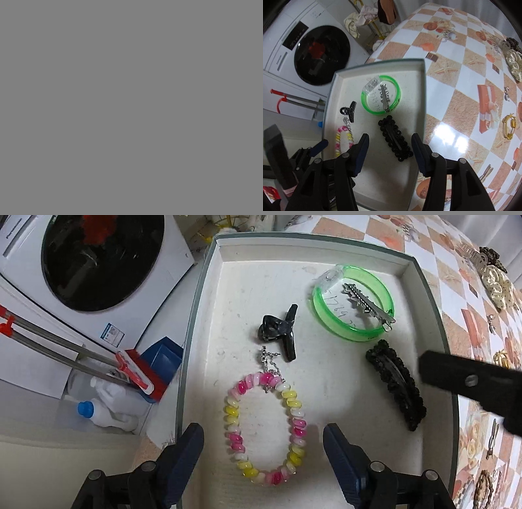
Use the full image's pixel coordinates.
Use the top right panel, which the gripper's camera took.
- Give the depth of the checked tablecloth at (457, 73) relative to the camera.
- 15.4 cm.
- What distance is the barrette at (395, 140) from the camera at?
- 16.0 cm.
- In this picture, how far from the camera is the spot at pixel (391, 136)?
- 16.2 cm.
- How much distance separates the camera from the spot at pixel (423, 56)?
- 18.4 cm.
- The spot at pixel (396, 157) or the spot at pixel (351, 31), which one's closer?
- The spot at pixel (396, 157).
